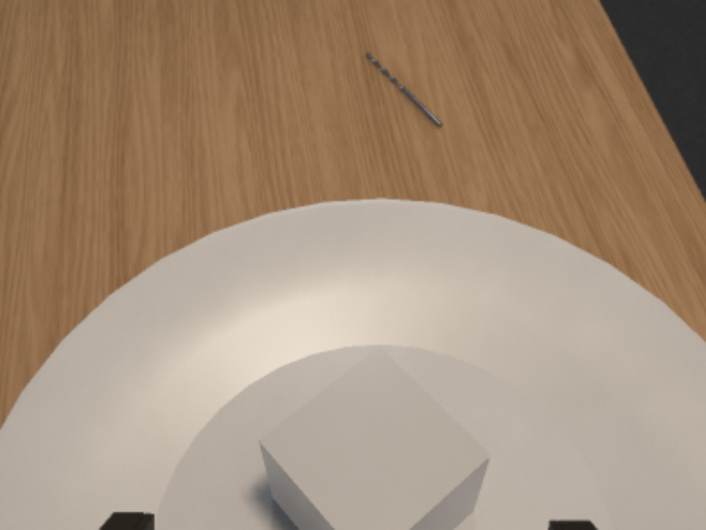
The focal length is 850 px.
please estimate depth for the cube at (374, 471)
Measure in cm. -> 24 centimetres
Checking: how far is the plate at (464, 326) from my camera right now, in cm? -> 32 centimetres
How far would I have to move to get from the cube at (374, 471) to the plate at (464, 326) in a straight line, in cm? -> 9 centimetres
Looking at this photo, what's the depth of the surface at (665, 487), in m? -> 0.28 metres
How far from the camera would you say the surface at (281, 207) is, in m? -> 0.36 metres
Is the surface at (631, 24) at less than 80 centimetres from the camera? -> no
